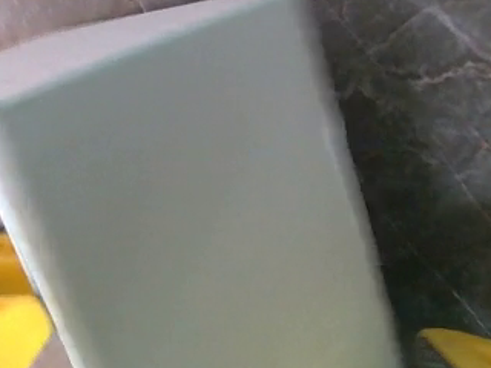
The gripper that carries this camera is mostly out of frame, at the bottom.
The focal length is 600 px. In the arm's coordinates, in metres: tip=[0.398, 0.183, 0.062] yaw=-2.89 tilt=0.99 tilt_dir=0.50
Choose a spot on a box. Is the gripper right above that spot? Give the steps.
Box: pixel (203, 259)
Spot straight below the gripper: (195, 356)
Error right in the image ≈ -0.003 m
Error up in the image ≈ 0.018 m
Image right, in the arm's axes = (cos(yaw), sin(yaw)) = (cos(-2.89), sin(-2.89)) = (-0.969, -0.249)
Image up, in the arm's axes = (-sin(yaw), cos(yaw)) = (0.249, -0.969)
Move = error right * image right + error up * image up = -0.003 * (-0.969, -0.249) + 0.018 * (0.249, -0.969) = (0.007, -0.017) m
Target = tip + move = (0.398, 0.183) + (0.007, -0.017) = (0.405, 0.166) m
Length of the move = sqrt(0.007^2 + (-0.017)^2) = 0.018 m
Lined up (within 0.02 m)? 0.018 < 0.02, so yes
